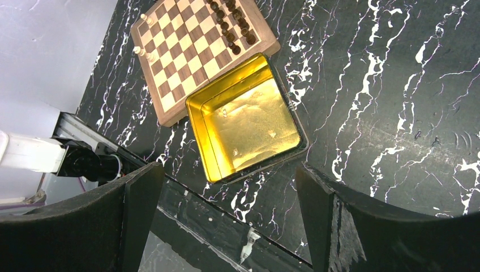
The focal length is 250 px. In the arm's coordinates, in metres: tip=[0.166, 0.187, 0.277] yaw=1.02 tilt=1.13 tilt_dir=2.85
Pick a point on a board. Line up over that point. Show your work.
Board: at (184, 41)
Spot straight below the gripper: (317, 177)
Offset right in the picture ~ -0.245 m
Offset up in the picture ~ 0.291 m
Picture right, in the arm's axes = (cos(yaw), sin(yaw)) = (cos(1.02), sin(1.02)) = (0.523, 0.852)
Picture up, in the arm's axes = (-sin(yaw), cos(yaw)) = (-0.852, 0.523)
Move = offset right * picture right + offset up * picture up = -0.245 * (0.523, 0.852) + 0.291 * (-0.852, 0.523) = (-0.376, -0.057) m
Target = tip + move = (0.166, 0.187) + (-0.376, -0.057) = (-0.210, 0.130) m
Distance to move = sqrt((-0.376)**2 + (-0.057)**2) = 0.380 m
Lined up before moving (within 0.02 m)? 0.380 >= 0.02, so no
